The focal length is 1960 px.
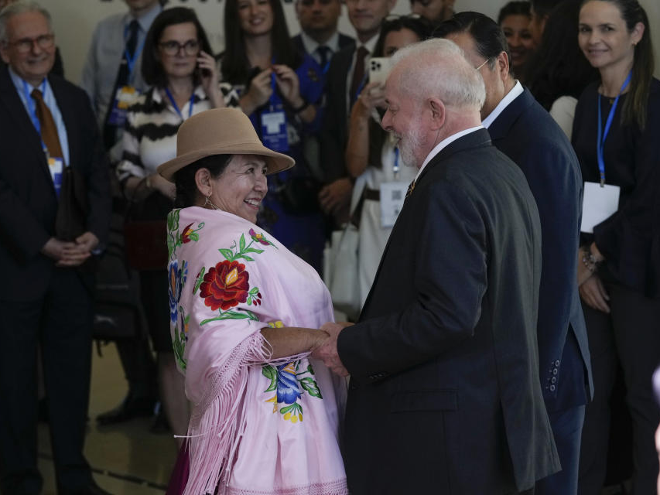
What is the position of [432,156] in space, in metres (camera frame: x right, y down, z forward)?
(0.23, -0.21, 4.46)

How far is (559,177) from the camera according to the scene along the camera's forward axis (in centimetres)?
508

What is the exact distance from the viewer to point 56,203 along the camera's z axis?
27.6 ft

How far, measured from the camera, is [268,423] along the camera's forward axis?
4784mm

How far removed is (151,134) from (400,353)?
488cm

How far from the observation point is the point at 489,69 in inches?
212

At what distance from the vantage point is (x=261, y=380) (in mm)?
4878

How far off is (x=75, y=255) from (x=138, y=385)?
2.85 m

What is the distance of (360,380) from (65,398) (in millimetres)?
4254

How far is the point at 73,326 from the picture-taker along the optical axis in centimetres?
855

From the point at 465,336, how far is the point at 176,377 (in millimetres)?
4818

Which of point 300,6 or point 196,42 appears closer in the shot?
point 196,42

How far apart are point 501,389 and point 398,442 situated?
0.26 m

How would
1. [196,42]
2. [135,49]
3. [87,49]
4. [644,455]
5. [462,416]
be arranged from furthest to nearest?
[87,49], [135,49], [196,42], [644,455], [462,416]

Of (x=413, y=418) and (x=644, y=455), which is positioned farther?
(x=644, y=455)

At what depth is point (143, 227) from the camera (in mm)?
8635

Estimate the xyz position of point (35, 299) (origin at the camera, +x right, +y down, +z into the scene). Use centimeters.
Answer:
(-125, 22, 828)

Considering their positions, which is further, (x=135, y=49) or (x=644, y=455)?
(x=135, y=49)

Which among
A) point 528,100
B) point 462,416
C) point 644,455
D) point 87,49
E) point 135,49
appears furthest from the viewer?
point 87,49

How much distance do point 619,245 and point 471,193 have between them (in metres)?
3.56

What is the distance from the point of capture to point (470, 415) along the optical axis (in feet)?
14.0

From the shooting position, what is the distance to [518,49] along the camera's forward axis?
9835 millimetres

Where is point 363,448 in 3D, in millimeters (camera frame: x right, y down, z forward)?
(77, 466, 4559)
